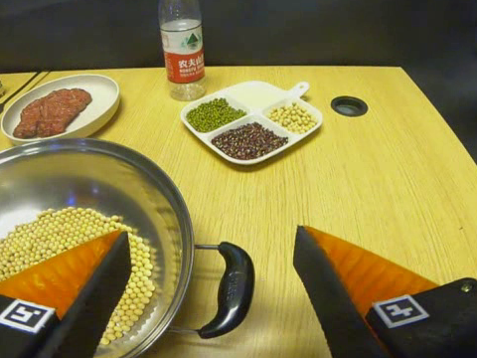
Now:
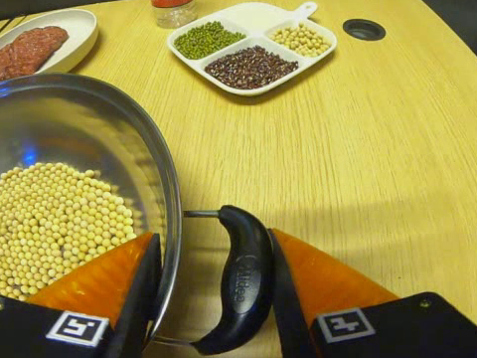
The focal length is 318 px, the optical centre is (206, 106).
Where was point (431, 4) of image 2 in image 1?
[414, 76]
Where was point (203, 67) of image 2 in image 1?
[209, 139]
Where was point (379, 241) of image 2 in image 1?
hidden
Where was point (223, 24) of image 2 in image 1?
[228, 101]
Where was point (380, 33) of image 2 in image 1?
[362, 109]
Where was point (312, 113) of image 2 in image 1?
[296, 180]
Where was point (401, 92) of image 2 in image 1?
[374, 161]
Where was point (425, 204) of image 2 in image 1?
[383, 251]
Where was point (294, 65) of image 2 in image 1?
[285, 140]
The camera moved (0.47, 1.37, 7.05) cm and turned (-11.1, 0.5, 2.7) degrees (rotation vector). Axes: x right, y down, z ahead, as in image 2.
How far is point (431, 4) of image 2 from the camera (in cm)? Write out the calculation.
Match in image 1: (414, 76)
Lens distortion: too large to triangulate
Estimated depth ≈ 42.2 cm
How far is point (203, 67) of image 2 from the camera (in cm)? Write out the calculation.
Match in image 1: (209, 139)
Lens distortion: too large to triangulate
Estimated depth ≈ 31.1 cm
